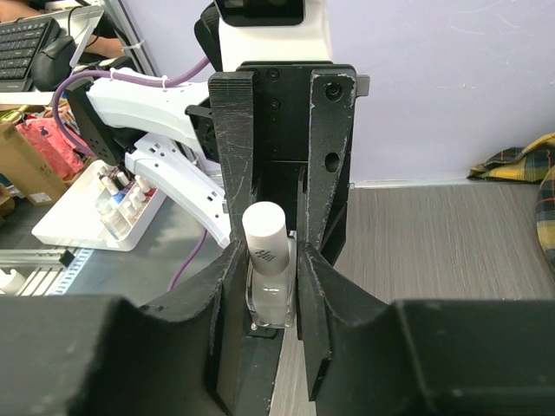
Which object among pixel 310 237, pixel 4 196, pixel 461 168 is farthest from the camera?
pixel 4 196

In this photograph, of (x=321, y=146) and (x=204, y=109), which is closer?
(x=321, y=146)

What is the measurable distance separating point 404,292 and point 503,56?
0.408m

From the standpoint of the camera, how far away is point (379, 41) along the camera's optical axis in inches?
21.87

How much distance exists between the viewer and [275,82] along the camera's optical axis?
0.564ft

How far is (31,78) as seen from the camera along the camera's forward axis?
0.544 m

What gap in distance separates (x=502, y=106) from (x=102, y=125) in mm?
646

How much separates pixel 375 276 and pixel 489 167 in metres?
0.331

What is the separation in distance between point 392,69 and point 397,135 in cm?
13.9

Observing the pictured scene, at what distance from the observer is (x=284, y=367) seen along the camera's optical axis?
1.584 feet

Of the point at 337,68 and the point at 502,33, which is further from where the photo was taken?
the point at 502,33

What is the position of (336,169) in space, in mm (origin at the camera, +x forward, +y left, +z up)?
(163, -28, 18)

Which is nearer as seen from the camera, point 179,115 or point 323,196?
point 323,196

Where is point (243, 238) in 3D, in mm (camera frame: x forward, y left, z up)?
(160, 17, -15)

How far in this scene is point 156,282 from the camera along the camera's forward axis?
64.4 cm

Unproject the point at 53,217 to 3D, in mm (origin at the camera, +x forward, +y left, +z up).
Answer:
(782, 524, -22)

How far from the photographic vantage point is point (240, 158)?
16.8cm

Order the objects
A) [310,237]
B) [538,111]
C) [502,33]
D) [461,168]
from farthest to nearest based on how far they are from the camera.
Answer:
[461,168], [538,111], [502,33], [310,237]

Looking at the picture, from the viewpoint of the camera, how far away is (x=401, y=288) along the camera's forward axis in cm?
52.9

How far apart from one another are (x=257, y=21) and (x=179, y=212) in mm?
647

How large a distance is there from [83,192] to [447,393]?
37.55 inches

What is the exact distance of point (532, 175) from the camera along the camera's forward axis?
1.961ft

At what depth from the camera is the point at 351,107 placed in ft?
0.521
